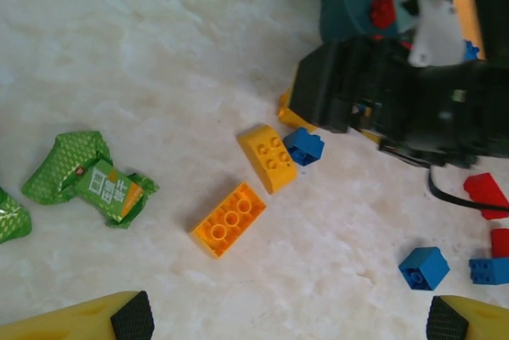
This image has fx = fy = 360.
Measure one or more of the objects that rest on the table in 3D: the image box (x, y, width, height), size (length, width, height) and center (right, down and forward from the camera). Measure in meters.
- green snack packet: [22, 131, 137, 97], [0.077, 0.061, 0.021], [-0.120, 0.010, 0.286] m
- yellow toy brick: [238, 125, 59, 69], [0.060, 0.034, 0.022], [0.012, -0.010, 0.347] m

